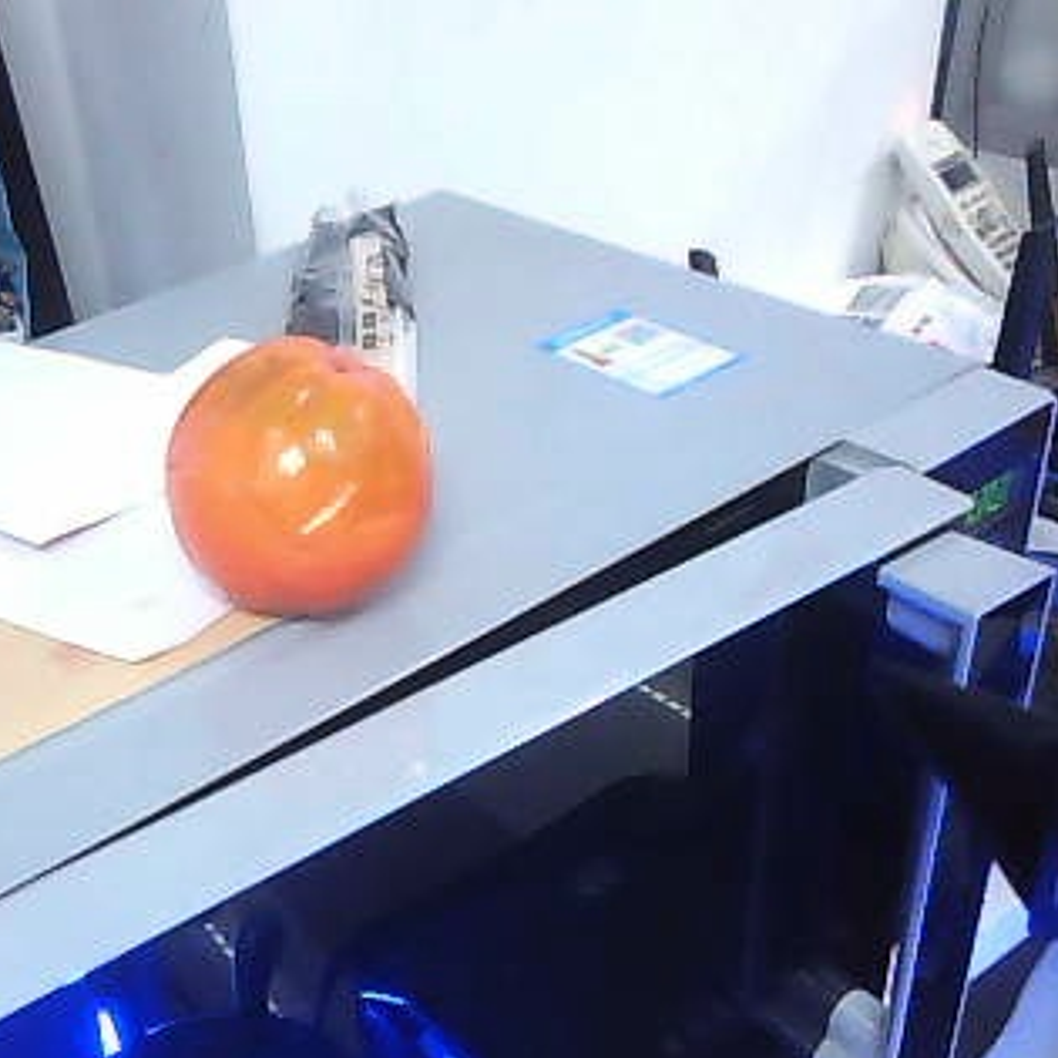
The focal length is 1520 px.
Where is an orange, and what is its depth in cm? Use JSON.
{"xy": [297, 471], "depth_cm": 40.5}
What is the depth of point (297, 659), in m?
0.43
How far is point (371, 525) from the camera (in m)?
0.42
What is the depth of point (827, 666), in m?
0.43
